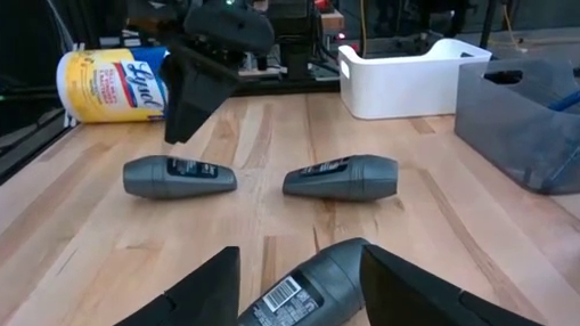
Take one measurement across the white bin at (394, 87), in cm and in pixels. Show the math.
Real span: about 8.2 cm
Edges: (414, 56), (418, 115)
Span in the image = sqrt((418 - 414)^2 + (115 - 56)^2) = 59 px
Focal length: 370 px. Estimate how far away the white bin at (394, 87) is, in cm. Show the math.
Depth = focal length * real span / span in the image = 370 * 8.2 / 59 = 51.4 cm
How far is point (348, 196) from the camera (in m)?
0.35
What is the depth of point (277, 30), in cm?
60.5
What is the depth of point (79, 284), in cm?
28.7
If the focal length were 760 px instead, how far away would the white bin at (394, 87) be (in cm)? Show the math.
Depth = focal length * real span / span in the image = 760 * 8.2 / 59 = 105.6 cm
